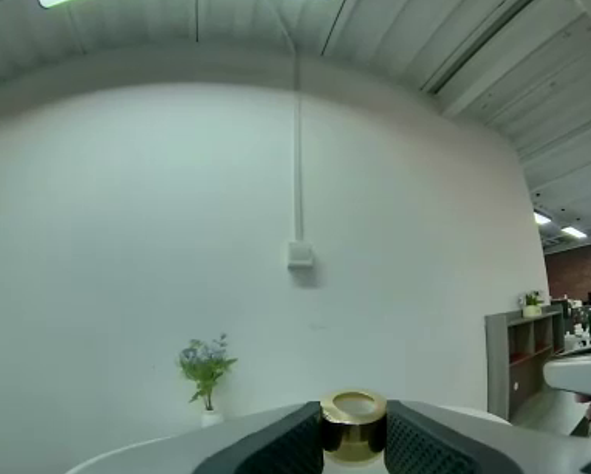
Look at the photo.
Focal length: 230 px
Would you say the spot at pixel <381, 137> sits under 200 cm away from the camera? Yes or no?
yes
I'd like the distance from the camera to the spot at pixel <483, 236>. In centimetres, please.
107.4 cm
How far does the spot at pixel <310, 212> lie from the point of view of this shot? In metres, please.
0.915 m
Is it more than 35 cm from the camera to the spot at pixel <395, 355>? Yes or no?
yes
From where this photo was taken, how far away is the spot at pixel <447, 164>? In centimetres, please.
118.6 cm
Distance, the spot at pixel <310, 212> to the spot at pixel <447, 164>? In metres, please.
0.920 m
